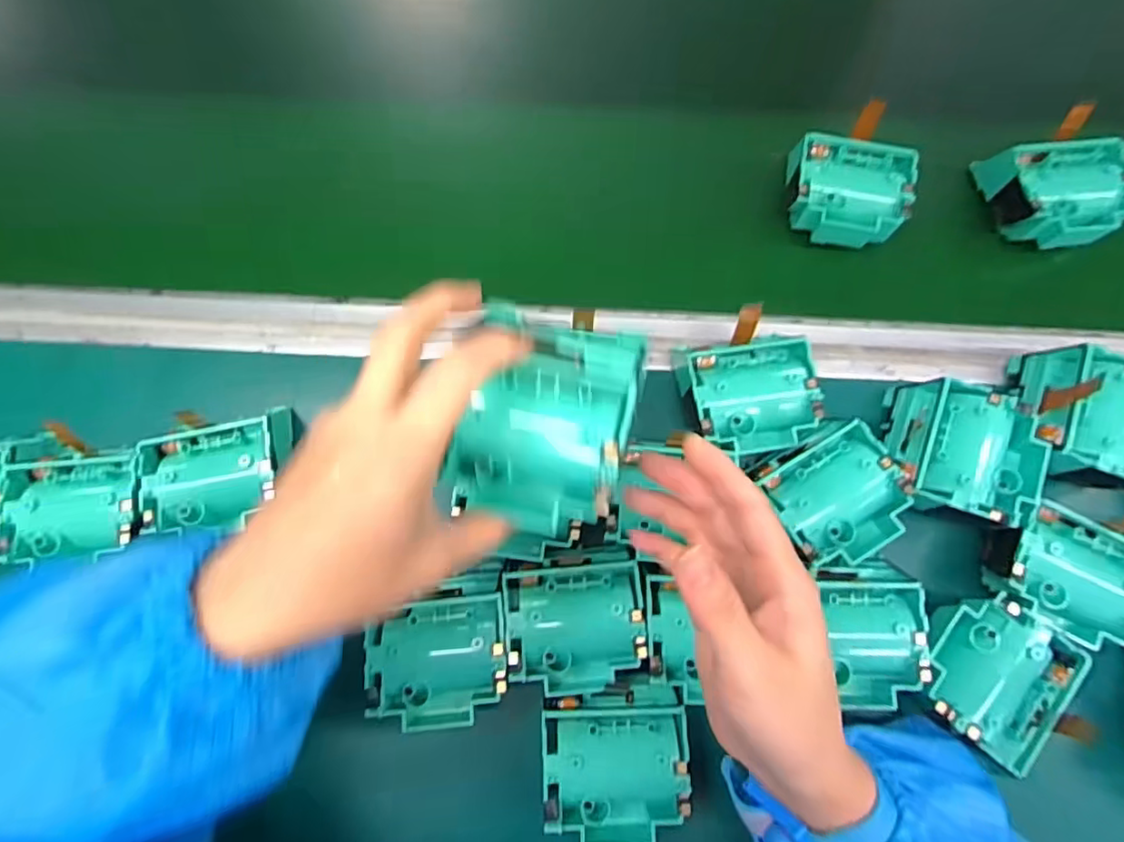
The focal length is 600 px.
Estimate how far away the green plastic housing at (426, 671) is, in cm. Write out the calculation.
Opposite edges: (364, 662), (506, 662)
Physical size ≈ 7.6 cm
Size in pixels = 506 − 364 = 142 px
Depth = focal length × physical size / size in pixels = 600 × 7.6 / 142 = 32.1 cm
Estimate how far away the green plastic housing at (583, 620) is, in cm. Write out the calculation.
Opposite edges: (505, 631), (646, 631)
Physical size ≈ 7.7 cm
Size in pixels = 646 − 505 = 141 px
Depth = focal length × physical size / size in pixels = 600 × 7.7 / 141 = 32.8 cm
